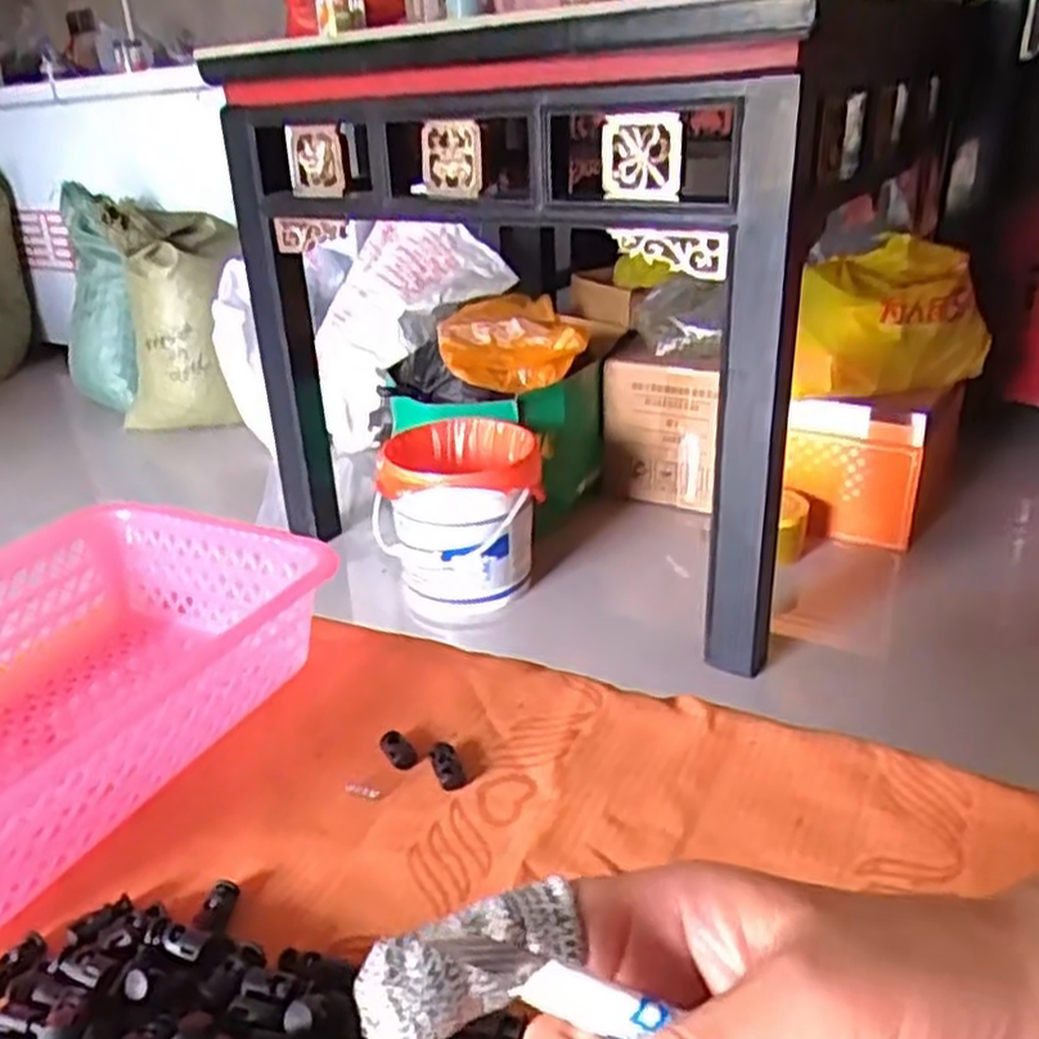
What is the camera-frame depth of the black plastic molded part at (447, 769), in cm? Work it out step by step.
Opposite edges: (437, 741), (458, 789)
Actual size parallel to the image plane ≈ 2.7 cm
Size in pixels = √((458 − 437)² + (789 − 741)²) = 52 px
Focal length ≈ 910 px
Depth = focal length × actual size / size in pixels = 910 × 2.7 / 52 = 47.2 cm
